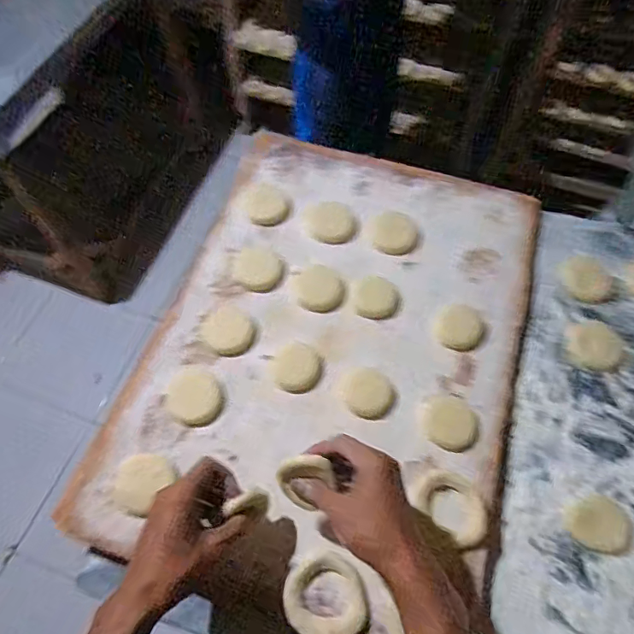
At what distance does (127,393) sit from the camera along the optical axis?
552 mm

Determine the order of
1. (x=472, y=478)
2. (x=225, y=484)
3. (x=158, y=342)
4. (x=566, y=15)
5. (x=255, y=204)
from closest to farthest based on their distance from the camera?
(x=225, y=484)
(x=472, y=478)
(x=158, y=342)
(x=255, y=204)
(x=566, y=15)

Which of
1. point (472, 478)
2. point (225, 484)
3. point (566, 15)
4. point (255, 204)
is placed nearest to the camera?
point (225, 484)

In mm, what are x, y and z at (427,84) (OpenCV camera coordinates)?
(350, -737, 1566)

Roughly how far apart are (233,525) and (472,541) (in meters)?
0.239

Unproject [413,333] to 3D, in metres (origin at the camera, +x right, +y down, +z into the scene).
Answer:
(0.117, 0.021, 0.589)

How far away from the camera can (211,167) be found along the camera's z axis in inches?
27.14

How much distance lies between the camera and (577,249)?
67.5 cm

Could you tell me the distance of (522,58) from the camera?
149.9 cm

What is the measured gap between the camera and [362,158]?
0.748 m

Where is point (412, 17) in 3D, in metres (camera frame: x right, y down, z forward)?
(0.274, -0.863, 1.431)

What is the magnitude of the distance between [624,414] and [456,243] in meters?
0.285

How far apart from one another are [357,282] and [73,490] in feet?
1.346

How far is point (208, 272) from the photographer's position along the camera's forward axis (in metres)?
0.623

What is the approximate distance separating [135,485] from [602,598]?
486 mm

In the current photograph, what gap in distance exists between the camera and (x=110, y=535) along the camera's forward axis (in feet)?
1.551

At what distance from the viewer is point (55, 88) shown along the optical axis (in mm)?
440

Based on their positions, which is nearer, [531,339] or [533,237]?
[531,339]

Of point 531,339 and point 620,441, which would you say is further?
point 531,339

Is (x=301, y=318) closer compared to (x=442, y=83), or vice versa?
(x=301, y=318)

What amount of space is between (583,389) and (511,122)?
1278mm

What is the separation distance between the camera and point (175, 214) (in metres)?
0.615

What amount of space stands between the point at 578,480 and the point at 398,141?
1.388 metres
